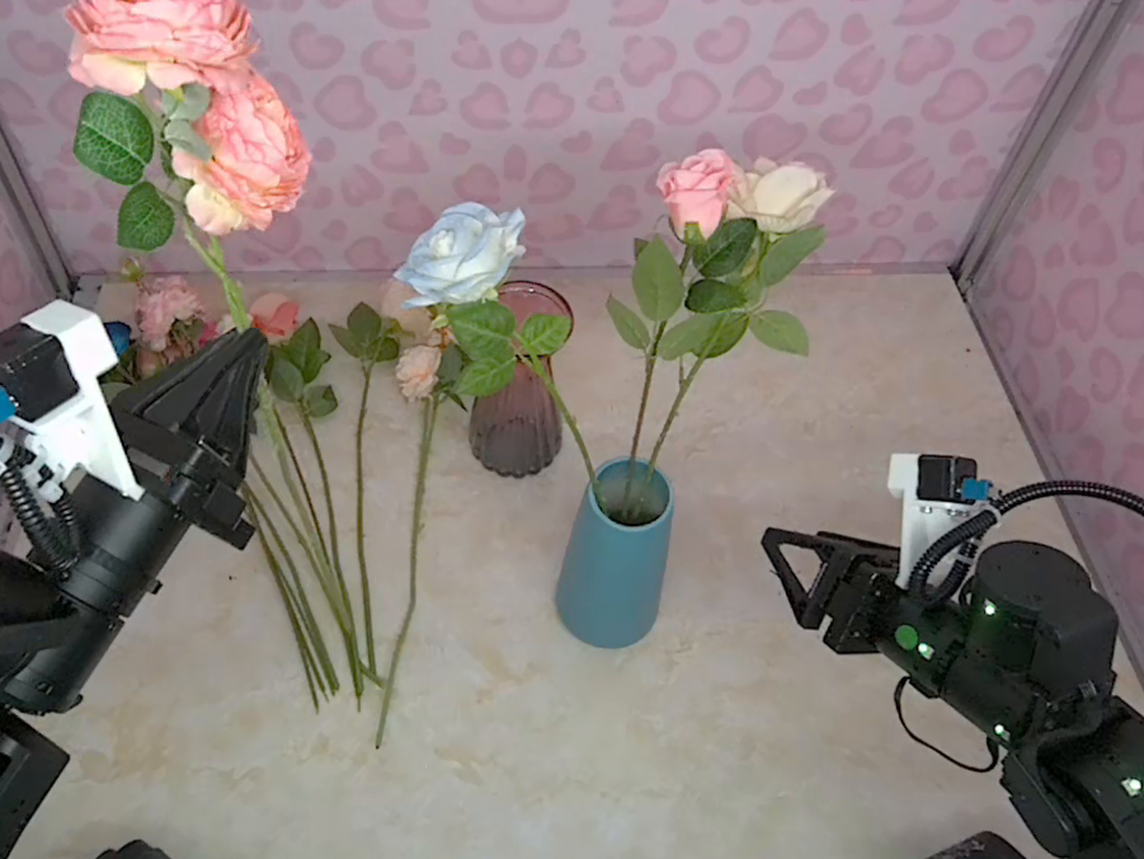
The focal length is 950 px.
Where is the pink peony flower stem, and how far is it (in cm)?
(165, 303), 104.6 cm
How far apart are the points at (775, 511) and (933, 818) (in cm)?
31.1
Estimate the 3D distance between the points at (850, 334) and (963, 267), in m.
0.201
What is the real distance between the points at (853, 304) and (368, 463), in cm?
64.6
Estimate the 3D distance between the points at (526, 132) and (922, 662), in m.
0.716
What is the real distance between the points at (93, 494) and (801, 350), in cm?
51.9
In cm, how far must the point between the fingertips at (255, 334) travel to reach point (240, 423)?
4.8
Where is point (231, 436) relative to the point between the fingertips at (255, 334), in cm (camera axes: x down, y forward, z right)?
5.4, -0.9, -1.1
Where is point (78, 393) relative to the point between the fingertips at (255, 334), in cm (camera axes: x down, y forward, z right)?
2.8, -9.4, -5.7
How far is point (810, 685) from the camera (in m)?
0.892
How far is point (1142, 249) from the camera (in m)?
0.968
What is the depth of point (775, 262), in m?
0.694
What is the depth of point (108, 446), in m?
0.426
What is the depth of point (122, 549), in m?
0.448
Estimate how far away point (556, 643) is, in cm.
92.0
